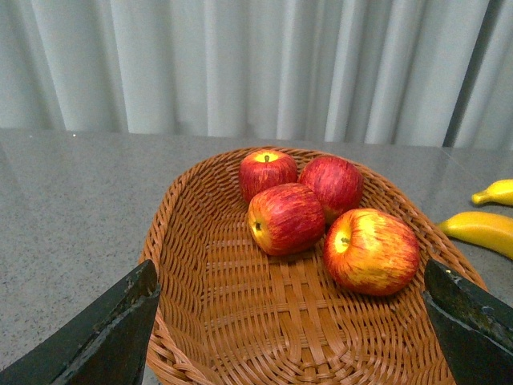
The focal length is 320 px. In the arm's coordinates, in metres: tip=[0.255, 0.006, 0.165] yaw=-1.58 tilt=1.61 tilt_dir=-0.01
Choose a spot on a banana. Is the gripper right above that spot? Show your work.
Banana: at (489, 230)
Where the gripper would land: below the picture
Error right in the picture ≈ 0.247 m
Error up in the picture ≈ 0.206 m
Picture right, in the arm's axes = (cos(yaw), sin(yaw)) = (cos(-1.58), sin(-1.58)) = (-0.009, -1.000)
Picture up, in the arm's axes = (-sin(yaw), cos(yaw)) = (1.000, -0.009)
Move = error right * picture right + error up * picture up = 0.247 * (-0.009, -1.000) + 0.206 * (1.000, -0.009) = (0.204, -0.249) m
Goal = tip + move = (0.255, 0.006) + (0.204, -0.249) = (0.459, -0.243) m
Length of the move = sqrt(0.204^2 + (-0.249)^2) = 0.322 m
Lined up (within 0.02 m)? 0.322 >= 0.02, so no
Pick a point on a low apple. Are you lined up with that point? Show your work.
Low apple: at (266, 168)
Where the gripper would land: below the picture
Error right in the picture ≈ 0.003 m
Error up in the picture ≈ 0.231 m
Picture right, in the arm's axes = (cos(yaw), sin(yaw)) = (cos(-1.58), sin(-1.58)) = (-0.009, -1.000)
Picture up, in the arm's axes = (-sin(yaw), cos(yaw)) = (1.000, -0.009)
Move = error right * picture right + error up * picture up = 0.003 * (-0.009, -1.000) + 0.231 * (1.000, -0.009) = (0.231, -0.005) m
Goal = tip + move = (0.255, 0.006) + (0.231, -0.005) = (0.486, 0.001) m
Length of the move = sqrt(0.231^2 + (-0.005)^2) = 0.231 m
Lined up (within 0.02 m)? 0.231 >= 0.02, so no
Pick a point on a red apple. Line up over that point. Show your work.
Red apple: at (371, 256)
Where the gripper would land: below the picture
Error right in the picture ≈ 0.077 m
Error up in the picture ≈ 0.105 m
Picture right, in the arm's axes = (cos(yaw), sin(yaw)) = (cos(-1.58), sin(-1.58)) = (-0.009, -1.000)
Picture up, in the arm's axes = (-sin(yaw), cos(yaw)) = (1.000, -0.009)
Move = error right * picture right + error up * picture up = 0.077 * (-0.009, -1.000) + 0.105 * (1.000, -0.009) = (0.104, -0.078) m
Goal = tip + move = (0.255, 0.006) + (0.104, -0.078) = (0.359, -0.072) m
Length of the move = sqrt(0.104^2 + (-0.078)^2) = 0.130 m
Lined up before the move (within 0.02 m)? 0.130 >= 0.02, so no
